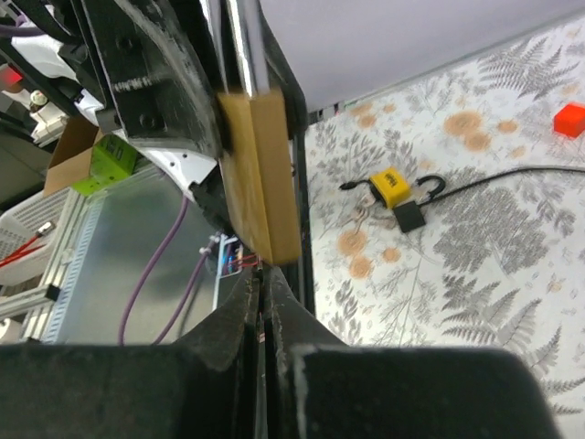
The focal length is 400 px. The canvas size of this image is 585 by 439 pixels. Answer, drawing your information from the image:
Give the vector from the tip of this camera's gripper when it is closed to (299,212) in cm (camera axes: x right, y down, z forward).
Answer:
(2.0, -3.0, 43.6)

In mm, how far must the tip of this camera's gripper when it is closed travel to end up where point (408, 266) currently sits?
345

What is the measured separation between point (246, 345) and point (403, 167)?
0.51 m

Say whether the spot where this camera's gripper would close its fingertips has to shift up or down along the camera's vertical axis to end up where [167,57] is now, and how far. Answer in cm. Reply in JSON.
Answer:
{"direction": "up", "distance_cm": 6.7}

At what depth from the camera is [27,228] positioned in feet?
3.91

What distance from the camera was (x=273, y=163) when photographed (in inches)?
4.21

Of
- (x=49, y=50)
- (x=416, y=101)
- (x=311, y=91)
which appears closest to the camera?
(x=49, y=50)

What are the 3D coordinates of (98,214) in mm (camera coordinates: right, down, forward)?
(-428, -11, 839)

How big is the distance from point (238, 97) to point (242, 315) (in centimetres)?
5.6

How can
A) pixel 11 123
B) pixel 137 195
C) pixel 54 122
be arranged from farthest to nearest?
pixel 11 123 > pixel 54 122 > pixel 137 195

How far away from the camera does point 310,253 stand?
1.745ft

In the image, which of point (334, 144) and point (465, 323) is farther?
point (334, 144)

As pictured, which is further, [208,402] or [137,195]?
[137,195]

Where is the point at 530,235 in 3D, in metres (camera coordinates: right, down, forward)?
(0.245, 0.017, 0.423)

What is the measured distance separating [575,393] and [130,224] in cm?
71.0

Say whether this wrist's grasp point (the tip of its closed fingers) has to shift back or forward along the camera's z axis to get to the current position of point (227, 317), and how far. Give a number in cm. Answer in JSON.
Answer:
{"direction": "back", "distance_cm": 5.7}

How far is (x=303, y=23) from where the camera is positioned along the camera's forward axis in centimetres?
64.7

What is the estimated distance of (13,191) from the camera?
2.38 metres

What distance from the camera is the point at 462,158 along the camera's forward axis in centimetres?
51.4

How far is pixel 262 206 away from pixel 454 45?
70.1cm

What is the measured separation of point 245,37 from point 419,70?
636 millimetres

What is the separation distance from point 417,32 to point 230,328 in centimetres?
70.4

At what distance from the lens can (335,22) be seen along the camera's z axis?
2.125 ft

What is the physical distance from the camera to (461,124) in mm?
546

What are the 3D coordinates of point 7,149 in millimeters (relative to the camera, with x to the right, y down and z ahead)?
(-1934, -476, 2539)

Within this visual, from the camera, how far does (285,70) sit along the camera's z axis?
0.11 meters

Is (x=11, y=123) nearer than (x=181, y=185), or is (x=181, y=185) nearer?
(x=181, y=185)
